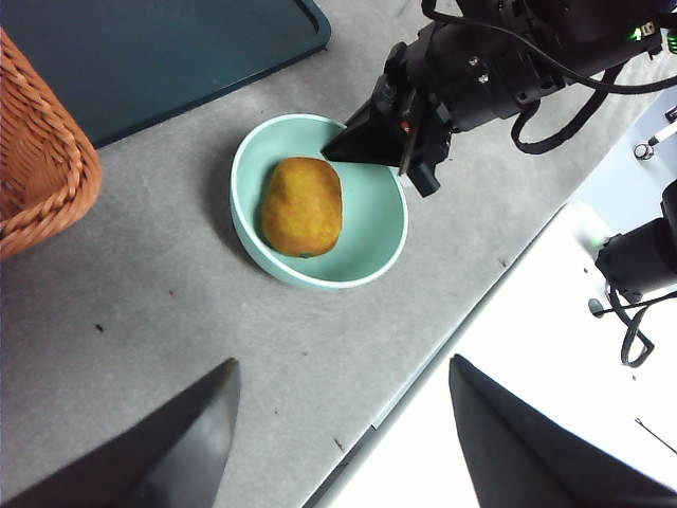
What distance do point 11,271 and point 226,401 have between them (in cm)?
22.0

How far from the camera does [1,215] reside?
10.21 inches

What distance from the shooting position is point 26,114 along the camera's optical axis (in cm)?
24.2

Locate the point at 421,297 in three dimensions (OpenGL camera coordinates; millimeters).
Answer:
(59, -34, -375)

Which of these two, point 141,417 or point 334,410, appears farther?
point 334,410

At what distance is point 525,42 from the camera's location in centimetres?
24.6

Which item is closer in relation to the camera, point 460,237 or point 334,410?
point 334,410

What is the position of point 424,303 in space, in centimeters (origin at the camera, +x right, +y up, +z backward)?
(6.1, -3.8, -37.4)

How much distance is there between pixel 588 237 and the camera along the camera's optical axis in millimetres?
490

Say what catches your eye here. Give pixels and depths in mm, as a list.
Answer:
- bowl (370,228): 345 mm

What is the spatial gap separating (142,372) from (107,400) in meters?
0.02

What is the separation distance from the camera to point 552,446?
0.260 ft

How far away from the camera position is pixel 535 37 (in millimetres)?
250

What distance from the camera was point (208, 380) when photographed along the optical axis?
107 millimetres

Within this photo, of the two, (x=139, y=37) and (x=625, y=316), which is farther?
(x=625, y=316)

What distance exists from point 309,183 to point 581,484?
25.9 centimetres

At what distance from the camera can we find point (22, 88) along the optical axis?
0.24m

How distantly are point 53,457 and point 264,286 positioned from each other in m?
0.15
